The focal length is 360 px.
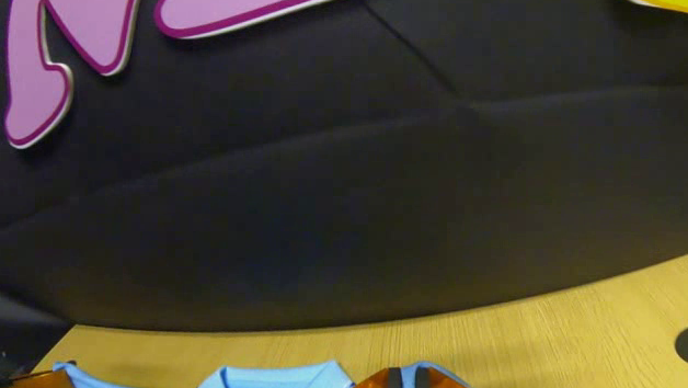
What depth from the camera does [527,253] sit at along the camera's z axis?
0.271m

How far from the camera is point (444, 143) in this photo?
0.224 m

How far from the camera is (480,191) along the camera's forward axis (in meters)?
0.241

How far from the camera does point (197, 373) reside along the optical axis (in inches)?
13.50

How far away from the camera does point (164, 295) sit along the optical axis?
0.352 m

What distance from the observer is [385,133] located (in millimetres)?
224

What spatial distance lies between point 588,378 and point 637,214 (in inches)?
6.81

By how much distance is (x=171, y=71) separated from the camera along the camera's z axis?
21.0 centimetres

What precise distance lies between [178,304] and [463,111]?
372mm

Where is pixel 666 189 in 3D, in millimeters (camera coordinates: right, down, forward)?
(284, -11, 214)

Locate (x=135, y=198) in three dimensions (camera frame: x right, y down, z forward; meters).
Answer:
(-0.188, 0.002, 0.272)

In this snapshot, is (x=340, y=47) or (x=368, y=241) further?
(x=368, y=241)

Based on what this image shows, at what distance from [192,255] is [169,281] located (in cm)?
6.6

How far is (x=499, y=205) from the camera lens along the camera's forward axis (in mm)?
246

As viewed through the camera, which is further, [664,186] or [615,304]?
[615,304]

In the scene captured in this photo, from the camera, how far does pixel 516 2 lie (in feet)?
0.545

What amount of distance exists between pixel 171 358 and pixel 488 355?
38.6cm

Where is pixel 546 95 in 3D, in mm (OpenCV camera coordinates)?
(130, -77, 195)

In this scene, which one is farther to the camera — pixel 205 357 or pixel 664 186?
pixel 205 357

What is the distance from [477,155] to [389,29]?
0.112m

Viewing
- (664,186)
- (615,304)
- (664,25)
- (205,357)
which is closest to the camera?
(664,25)

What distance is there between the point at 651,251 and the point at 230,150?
1.350ft

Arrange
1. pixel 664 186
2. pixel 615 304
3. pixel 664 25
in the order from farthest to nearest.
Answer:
pixel 615 304 → pixel 664 186 → pixel 664 25
